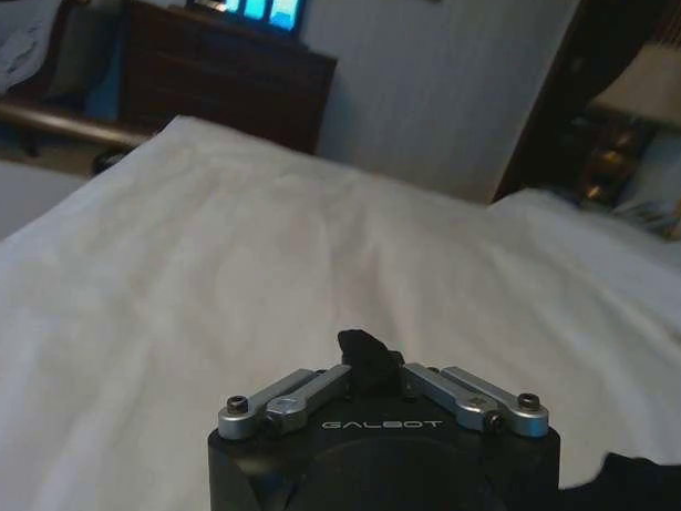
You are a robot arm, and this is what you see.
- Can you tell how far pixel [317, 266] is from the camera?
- around 2.1ft
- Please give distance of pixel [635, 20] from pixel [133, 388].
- around 11.3ft
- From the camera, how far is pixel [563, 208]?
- around 4.3ft
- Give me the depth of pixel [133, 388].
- around 1.2ft
